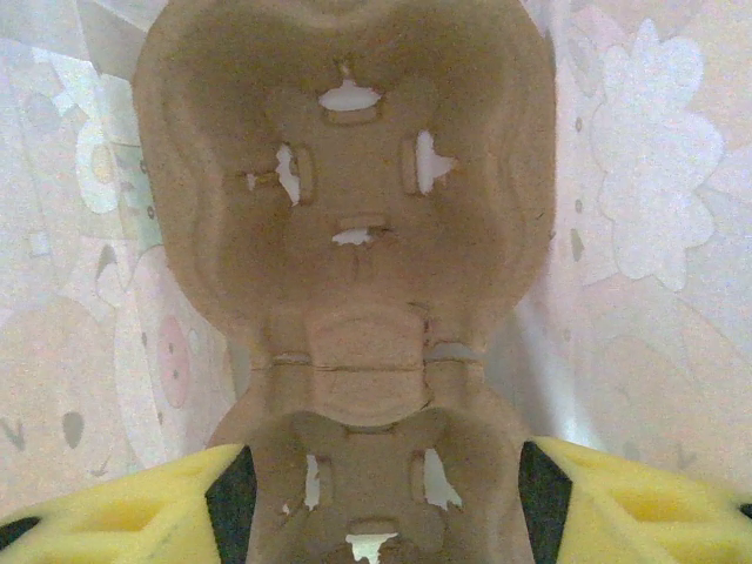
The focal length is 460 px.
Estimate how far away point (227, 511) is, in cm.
7.9
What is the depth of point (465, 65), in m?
0.12
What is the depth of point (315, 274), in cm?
14.3
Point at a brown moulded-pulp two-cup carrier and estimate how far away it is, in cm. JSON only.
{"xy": [341, 320], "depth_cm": 12.2}
